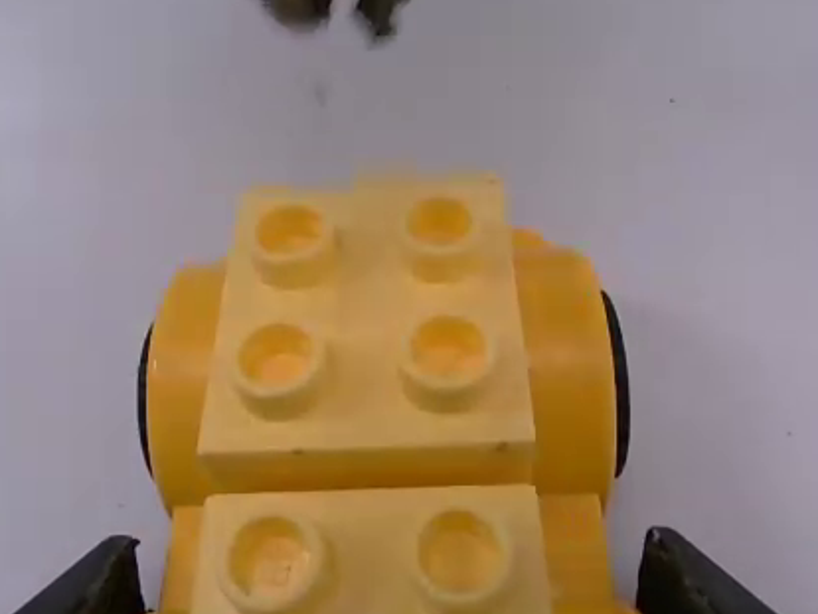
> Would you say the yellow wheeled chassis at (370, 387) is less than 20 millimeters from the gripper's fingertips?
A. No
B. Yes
A. No
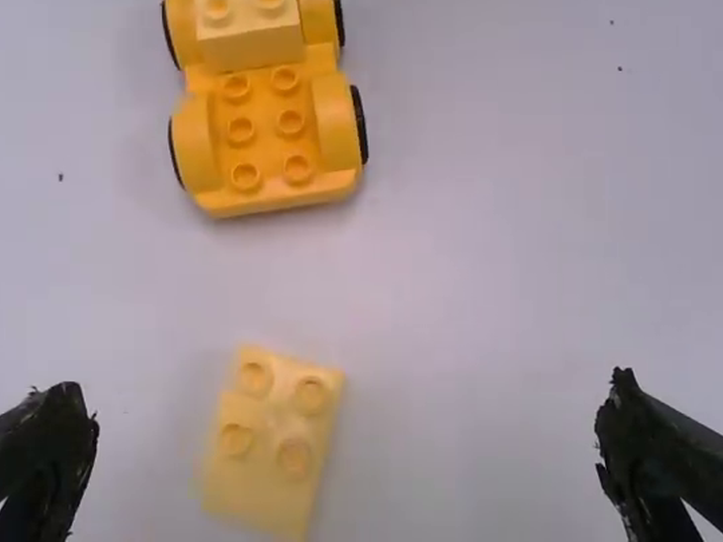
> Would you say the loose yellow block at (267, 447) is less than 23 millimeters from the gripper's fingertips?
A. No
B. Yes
A. No
